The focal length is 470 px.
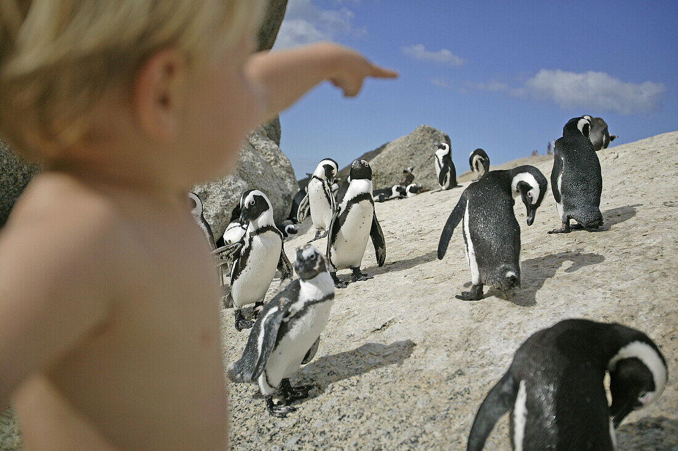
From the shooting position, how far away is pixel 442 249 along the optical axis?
318cm

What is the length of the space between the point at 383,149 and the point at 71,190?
13610 millimetres

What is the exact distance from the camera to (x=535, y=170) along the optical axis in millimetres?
3004

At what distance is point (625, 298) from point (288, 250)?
482 cm

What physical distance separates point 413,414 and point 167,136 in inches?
64.7

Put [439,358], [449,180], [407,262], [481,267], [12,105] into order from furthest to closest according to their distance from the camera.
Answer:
1. [449,180]
2. [407,262]
3. [481,267]
4. [439,358]
5. [12,105]

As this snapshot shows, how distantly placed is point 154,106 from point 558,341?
1199 mm

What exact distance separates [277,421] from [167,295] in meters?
1.69

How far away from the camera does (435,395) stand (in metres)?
1.90

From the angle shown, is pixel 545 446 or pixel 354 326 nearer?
pixel 545 446

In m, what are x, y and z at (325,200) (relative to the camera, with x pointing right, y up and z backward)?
(-0.20, 0.37, -6.88)

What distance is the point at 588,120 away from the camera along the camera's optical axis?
454 centimetres

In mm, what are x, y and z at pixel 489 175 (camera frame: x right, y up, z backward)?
(1003, 334, -3123)

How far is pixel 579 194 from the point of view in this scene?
3.86 m

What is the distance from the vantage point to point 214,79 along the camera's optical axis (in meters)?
0.47

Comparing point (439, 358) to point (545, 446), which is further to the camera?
point (439, 358)

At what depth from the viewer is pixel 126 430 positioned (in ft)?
1.51

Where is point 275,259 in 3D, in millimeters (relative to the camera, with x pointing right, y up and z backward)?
(-517, -272, -3799)

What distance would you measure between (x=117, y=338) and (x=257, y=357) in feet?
5.58

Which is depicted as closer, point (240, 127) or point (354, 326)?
point (240, 127)

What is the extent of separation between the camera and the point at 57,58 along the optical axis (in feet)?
1.18

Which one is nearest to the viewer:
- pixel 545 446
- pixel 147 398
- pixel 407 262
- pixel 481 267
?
pixel 147 398

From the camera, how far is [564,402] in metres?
1.16
